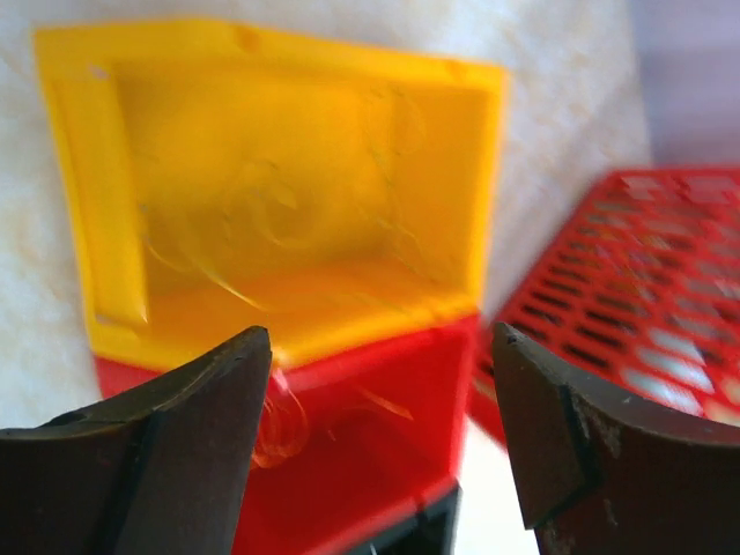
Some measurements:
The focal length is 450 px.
Operator: Pick the farther one: the red bin located at 370,416 or the yellow bin located at 289,185.
Robot: The red bin
Operator: will need to grip the yellow bin located at 289,185, how wide is it
Robot: 115 mm
Operator: Next: overall length of the yellow bin located at 289,185.
Robot: 182 mm
Operator: How distant is the yellow bin located at 289,185 from the red bin located at 370,416?
Robot: 171 mm
